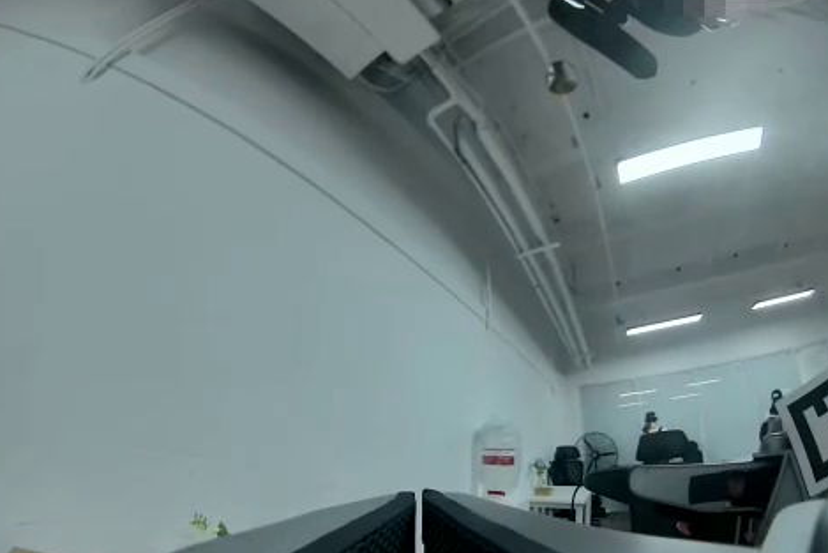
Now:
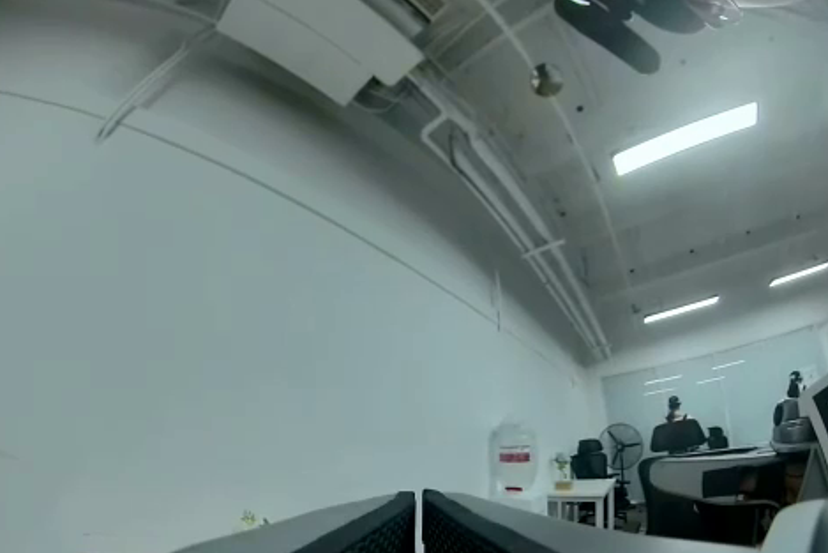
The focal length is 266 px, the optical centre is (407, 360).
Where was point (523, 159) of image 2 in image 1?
[524, 160]
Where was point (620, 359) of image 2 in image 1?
[599, 369]
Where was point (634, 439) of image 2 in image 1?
[610, 448]
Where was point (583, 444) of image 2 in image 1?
[560, 450]
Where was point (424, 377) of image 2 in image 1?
[411, 370]
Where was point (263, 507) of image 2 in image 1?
[220, 511]
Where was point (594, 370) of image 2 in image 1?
[573, 378]
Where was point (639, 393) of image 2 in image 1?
[615, 404]
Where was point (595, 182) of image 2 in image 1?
[596, 189]
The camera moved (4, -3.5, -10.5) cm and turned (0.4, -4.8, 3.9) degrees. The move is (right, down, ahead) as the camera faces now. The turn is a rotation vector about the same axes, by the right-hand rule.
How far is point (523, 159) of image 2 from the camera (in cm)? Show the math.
In image 1: (524, 160)
Lens distortion: too large to triangulate
Depth by eye ~ 204.1 cm
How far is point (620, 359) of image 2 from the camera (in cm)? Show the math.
In image 1: (599, 369)
Lens distortion: too large to triangulate
Depth by eye ~ 411.9 cm
